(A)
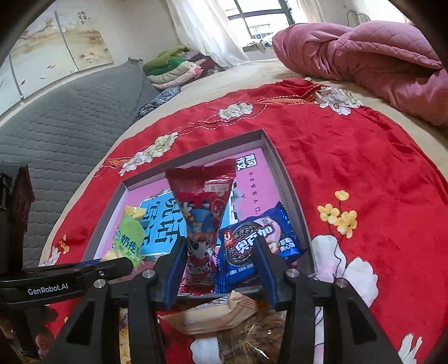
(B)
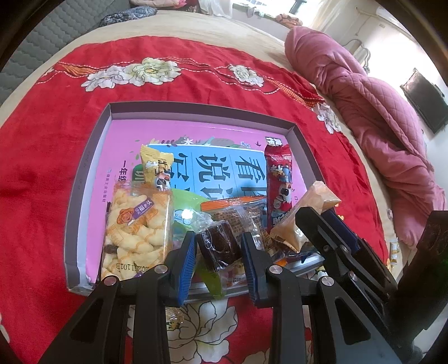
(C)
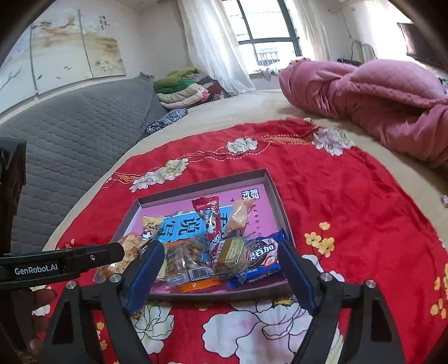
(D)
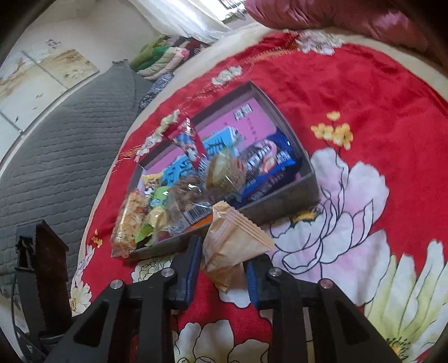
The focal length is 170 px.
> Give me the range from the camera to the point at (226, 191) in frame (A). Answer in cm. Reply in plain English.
It's about 8.9 centimeters away.
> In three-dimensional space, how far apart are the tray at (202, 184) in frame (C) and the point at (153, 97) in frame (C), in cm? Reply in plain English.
Straight line: 161.6 centimeters.
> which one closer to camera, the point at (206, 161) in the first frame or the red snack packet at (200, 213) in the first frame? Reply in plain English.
The red snack packet at (200, 213) in the first frame sits closer.
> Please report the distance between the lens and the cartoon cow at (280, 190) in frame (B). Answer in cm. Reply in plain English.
It's 15.3 centimeters away.
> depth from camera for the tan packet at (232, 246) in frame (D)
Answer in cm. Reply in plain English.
9.0 centimeters or so.
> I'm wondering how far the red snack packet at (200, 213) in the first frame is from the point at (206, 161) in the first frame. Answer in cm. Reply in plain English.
Roughly 21.0 centimeters.
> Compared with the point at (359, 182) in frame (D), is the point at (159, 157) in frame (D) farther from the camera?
yes
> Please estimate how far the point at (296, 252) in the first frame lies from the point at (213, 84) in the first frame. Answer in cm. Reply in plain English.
My estimate is 107.5 centimeters.
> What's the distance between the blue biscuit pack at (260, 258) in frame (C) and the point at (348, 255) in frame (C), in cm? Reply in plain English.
It's about 11.6 centimeters.
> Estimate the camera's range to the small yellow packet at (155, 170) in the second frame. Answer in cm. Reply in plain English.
Close to 14.6 centimeters.
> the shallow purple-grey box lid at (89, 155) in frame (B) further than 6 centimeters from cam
yes
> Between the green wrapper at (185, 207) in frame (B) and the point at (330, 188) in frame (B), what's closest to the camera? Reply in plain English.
Should be the green wrapper at (185, 207) in frame (B).
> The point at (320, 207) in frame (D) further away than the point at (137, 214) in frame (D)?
no
